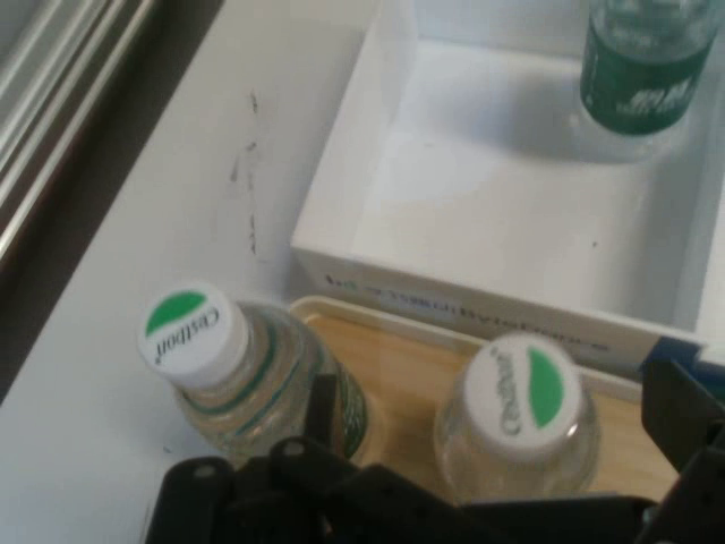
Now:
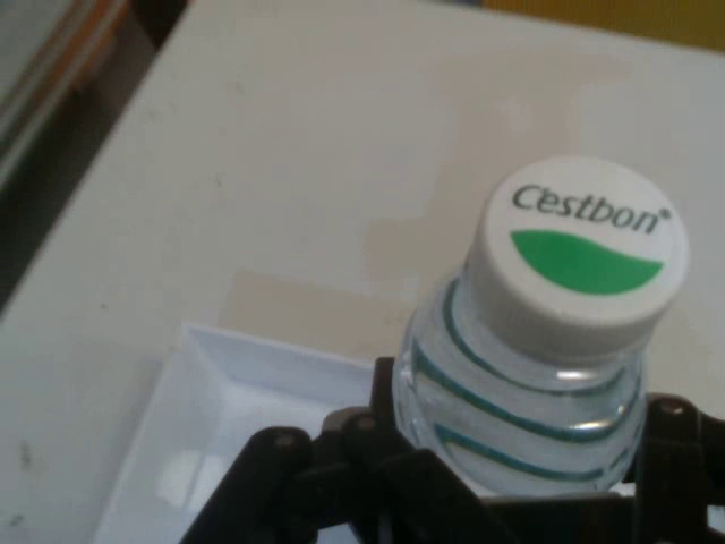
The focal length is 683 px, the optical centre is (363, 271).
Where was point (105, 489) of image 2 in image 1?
[323, 124]
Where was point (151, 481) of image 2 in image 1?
[378, 76]
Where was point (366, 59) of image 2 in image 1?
out of view
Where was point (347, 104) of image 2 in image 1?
out of view
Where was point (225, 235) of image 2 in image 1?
out of view
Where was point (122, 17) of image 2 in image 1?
out of view
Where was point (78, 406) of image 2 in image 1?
[293, 69]
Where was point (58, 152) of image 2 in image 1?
out of view
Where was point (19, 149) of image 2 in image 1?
out of view
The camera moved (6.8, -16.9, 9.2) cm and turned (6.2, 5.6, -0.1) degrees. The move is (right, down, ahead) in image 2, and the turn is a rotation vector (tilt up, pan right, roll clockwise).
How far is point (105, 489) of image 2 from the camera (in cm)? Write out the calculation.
Match in image 1: (323, 124)
Lens distortion: small
With the camera's turn undone = (323, 124) rotated by (-6.2, -5.6, 0.1) degrees = (257, 199)
Shift in y = 199 - 489 = -290 px
Pixels from centre = 199 - 271 = -72 px
Depth = (focal length * move down - pixels from centre * move ahead) / shift = (683 * (-16.9) - (-72) * 9.2) / (-290) = (-11542.7 - (-662.4)) / (-290) = -10880.3 / (-290) = 37.5 cm
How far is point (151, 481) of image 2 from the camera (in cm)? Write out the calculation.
Match in image 1: (378, 76)
Lens distortion: small
With the camera's turn undone = (378, 76) rotated by (-6.2, -5.6, 0.1) degrees = (312, 153)
Shift in y = 153 - 481 = -328 px
Pixels from centre = 153 - 271 = -118 px
Depth = (focal length * move down - pixels from centre * move ahead) / shift = (683 * (-16.9) - (-118) * 9.2) / (-328) = (-11542.7 - (-1085.6)) / (-328) = -10457.1 / (-328) = 31.9 cm
